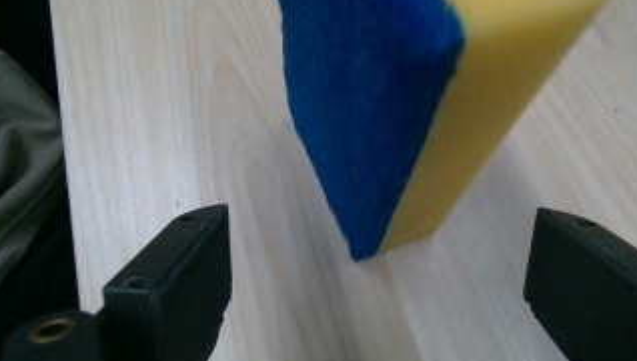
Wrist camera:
1. How much distance separates the camera from the sponge @ 433,77?
6.4 cm.
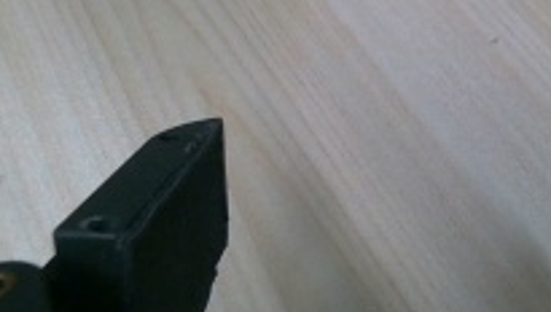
2. How much distance separates the camera from the spot at pixel 342,71?
14.6 cm.
